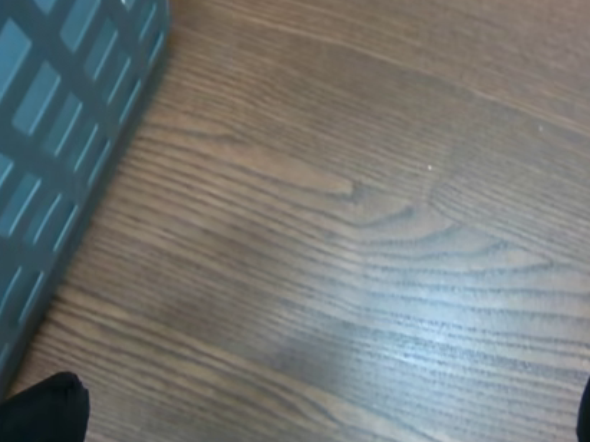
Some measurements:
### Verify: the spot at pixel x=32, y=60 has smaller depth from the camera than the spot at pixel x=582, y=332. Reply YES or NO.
YES

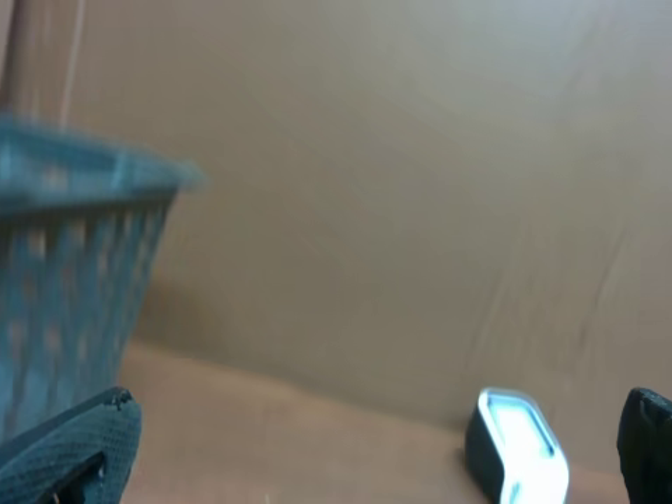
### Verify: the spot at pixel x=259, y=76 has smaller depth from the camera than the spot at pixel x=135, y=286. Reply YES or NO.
NO

